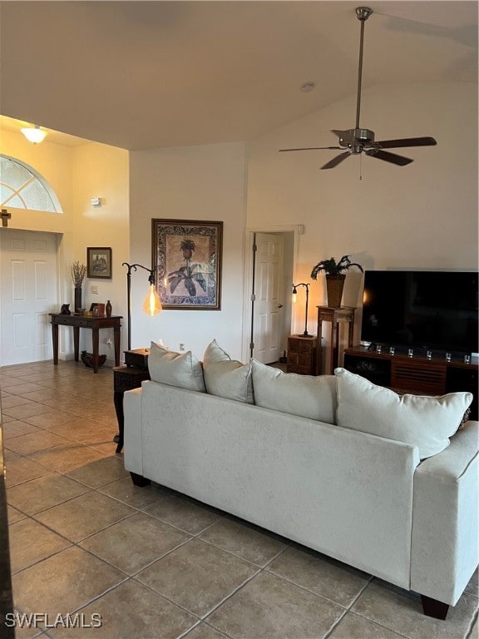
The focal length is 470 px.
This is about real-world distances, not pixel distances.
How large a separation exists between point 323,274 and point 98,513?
13.1 ft

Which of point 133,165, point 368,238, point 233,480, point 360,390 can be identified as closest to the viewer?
point 360,390

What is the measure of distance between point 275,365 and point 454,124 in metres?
3.94

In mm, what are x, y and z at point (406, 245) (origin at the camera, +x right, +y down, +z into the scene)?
(1858, -829, 5184)

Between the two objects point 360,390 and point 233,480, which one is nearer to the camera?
point 360,390

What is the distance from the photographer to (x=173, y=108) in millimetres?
5027

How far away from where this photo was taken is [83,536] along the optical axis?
8.37 ft

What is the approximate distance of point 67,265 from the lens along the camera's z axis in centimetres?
750

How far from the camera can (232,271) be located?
6465 millimetres

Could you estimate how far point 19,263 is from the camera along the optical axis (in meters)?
7.02

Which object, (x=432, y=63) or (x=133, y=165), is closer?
(x=432, y=63)

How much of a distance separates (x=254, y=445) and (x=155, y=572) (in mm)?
768

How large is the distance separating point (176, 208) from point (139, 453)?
4123mm

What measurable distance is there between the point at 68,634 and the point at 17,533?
0.88 m

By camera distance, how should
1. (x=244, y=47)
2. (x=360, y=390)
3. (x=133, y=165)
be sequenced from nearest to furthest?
(x=360, y=390) → (x=244, y=47) → (x=133, y=165)

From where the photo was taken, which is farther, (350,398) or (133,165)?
(133,165)

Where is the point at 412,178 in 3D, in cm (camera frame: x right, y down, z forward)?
(189, -155, 510)

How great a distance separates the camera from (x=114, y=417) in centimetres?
464

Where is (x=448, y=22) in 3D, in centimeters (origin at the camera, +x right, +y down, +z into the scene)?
(158, -224, 351)

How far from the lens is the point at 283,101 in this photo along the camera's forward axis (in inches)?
203

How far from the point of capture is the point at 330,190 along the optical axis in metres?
5.68

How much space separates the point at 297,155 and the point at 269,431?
4425 mm

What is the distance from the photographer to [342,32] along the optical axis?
3.73 meters
